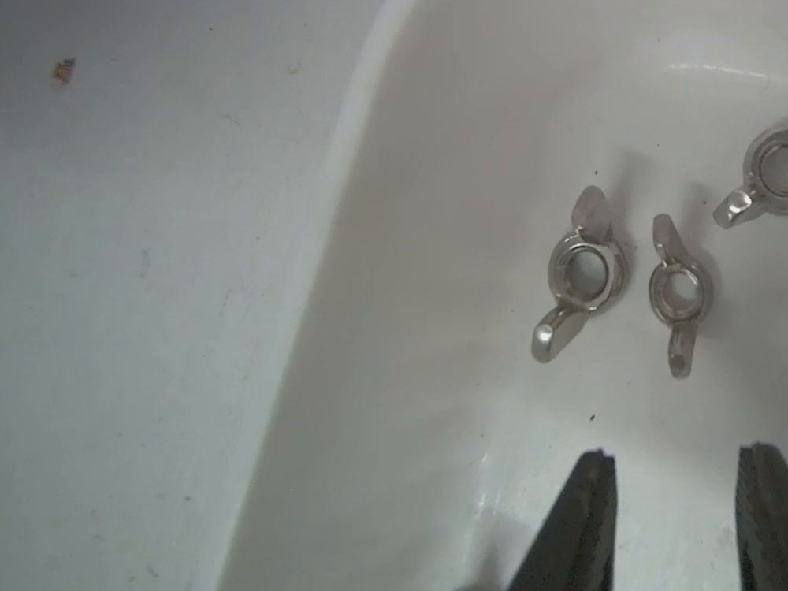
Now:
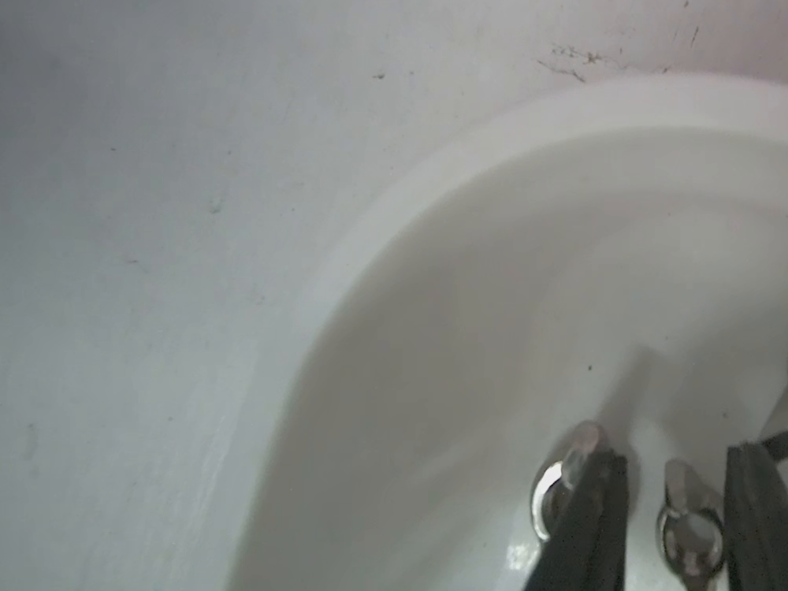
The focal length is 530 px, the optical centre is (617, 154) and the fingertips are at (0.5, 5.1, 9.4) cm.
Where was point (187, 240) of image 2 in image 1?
[270, 97]
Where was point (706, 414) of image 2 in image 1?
[687, 203]
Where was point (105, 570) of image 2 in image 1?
[205, 358]
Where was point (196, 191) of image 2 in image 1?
[278, 57]
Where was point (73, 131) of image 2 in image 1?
[178, 15]
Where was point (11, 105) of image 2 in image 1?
out of view
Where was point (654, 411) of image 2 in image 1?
[644, 204]
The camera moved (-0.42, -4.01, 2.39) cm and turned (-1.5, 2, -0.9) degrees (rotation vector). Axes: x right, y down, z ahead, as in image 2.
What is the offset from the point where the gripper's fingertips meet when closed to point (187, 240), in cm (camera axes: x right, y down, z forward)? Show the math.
Same point in image 1: (270, 97)
Lens distortion: small
With the camera's turn undone = (270, 97) rotated by (1.5, -2, 0.9) degrees = (243, 76)
Disparity in y = 76 - 240 = -164 px
Pixels from centre = 76 - 154 = -78 px
Depth = (focal length * move down - pixels from centre * move ahead) / disparity = (530 * (-4.01) - (-78) * 2.39) / (-164) = (-2125.3 - (-186.42)) / (-164) = -1938.88 / (-164) = 11.8 cm
Right of the camera = (x - centre x) * depth / focal length = (187 - 617) * 11.8 / 530 = -9.6 cm
Down from the camera = (y - centre y) * depth / focal length = (240 - 154) * 11.8 / 530 = 1.9 cm
From the fingertips = (right, down, depth) - fingertips = (-9.6, 1.9, 11.8) - (0.5, 5.1, 9.4) = (-10.1, -3.2, 2.4) cm
Is that point where the fingertips would close? no
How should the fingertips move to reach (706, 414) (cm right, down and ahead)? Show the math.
Same point in image 1: (687, 203)
Lens distortion: small
With the camera's turn undone = (687, 203) rotated by (1.5, -2, 0.9) degrees = (667, 190)
Disparity in y = 190 - 414 = -224 px
Pixels from centre = 190 - 154 = 36 px
Depth = (focal length * move down - pixels from centre * move ahead) / disparity = (530 * (-4.01) - 36 * 2.39) / (-224) = (-2125.3 - 86.04) / (-224) = -2211.34 / (-224) = 9.9 cm
Right of the camera: about 1.6 cm
Down from the camera: about 4.5 cm
From the fingertips = (right, down, depth) - fingertips = (1.6, 4.5, 9.9) - (0.5, 5.1, 9.4) = (1.1, -0.6, 0.5) cm
Is that point where the fingertips would close? maybe
